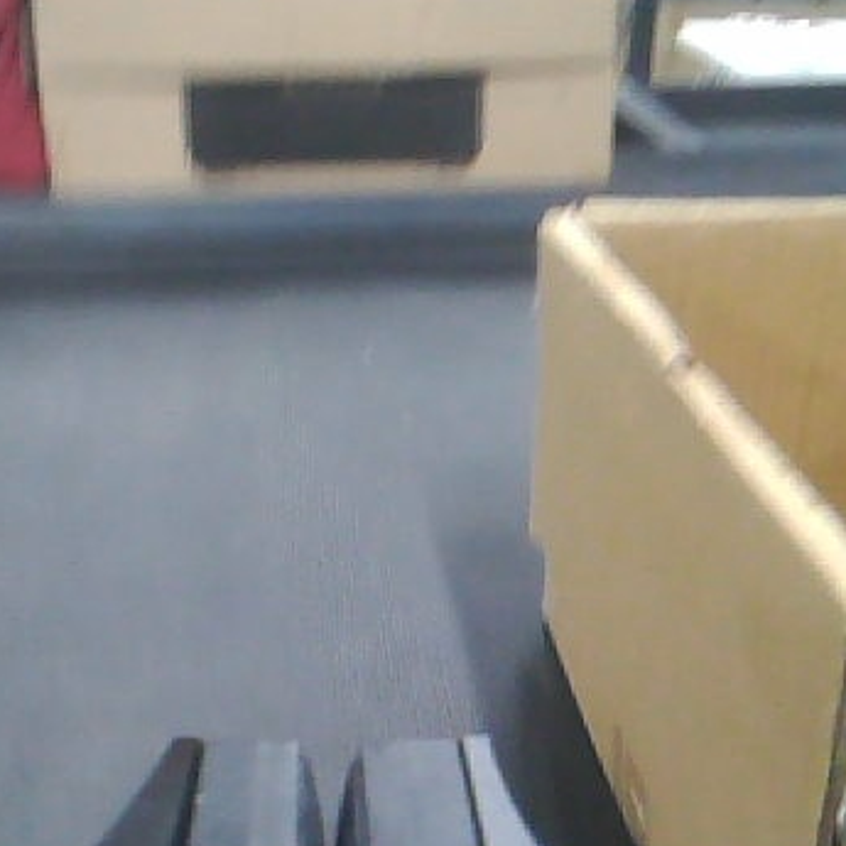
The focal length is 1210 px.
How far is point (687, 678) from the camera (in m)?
0.34
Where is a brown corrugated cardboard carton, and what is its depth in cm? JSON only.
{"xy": [145, 18], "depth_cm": 92.6}
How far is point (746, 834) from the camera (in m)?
0.30
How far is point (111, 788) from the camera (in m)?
0.47
